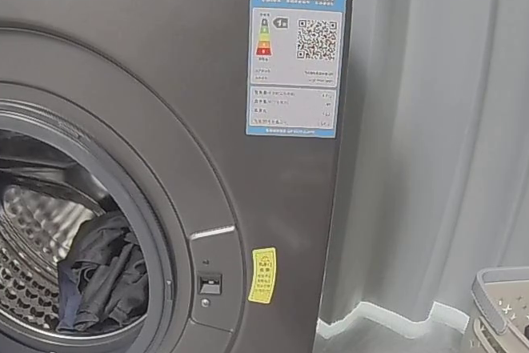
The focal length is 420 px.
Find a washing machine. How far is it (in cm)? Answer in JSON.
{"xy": [90, 7], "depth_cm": 27.2}
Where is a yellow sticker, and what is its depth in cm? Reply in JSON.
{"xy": [265, 274], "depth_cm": 34.9}
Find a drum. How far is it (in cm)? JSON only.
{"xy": [3, 243], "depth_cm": 69.5}
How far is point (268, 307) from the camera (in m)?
0.363
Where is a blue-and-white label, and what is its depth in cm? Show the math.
Position in the image: (296, 58)
Opposite edges: (249, 56), (341, 61)
Apparent span = sqrt((341 - 249)^2 + (61 - 56)^2) = 92 px
True span ≈ 6.5 cm
Depth = focal length * true span / apparent span = 420 * 6.5 / 92 = 29.7 cm
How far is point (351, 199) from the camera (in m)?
0.882
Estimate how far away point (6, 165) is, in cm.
67.0
